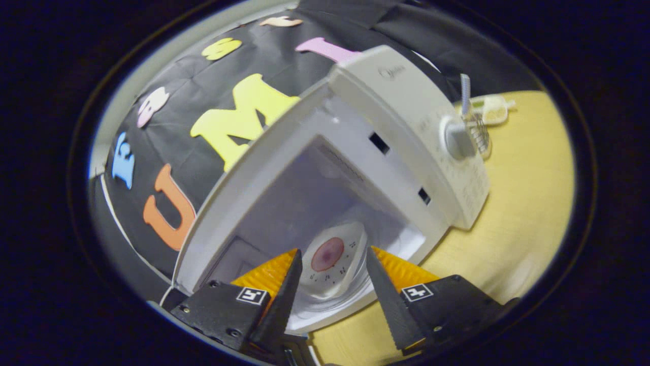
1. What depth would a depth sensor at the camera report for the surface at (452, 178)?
around 12.2 centimeters
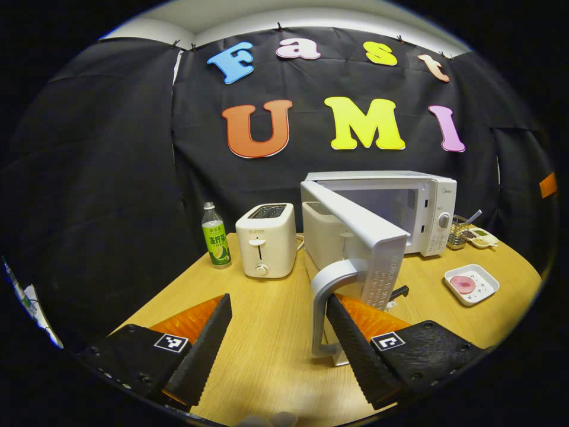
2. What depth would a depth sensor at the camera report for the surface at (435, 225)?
around 36.4 centimeters
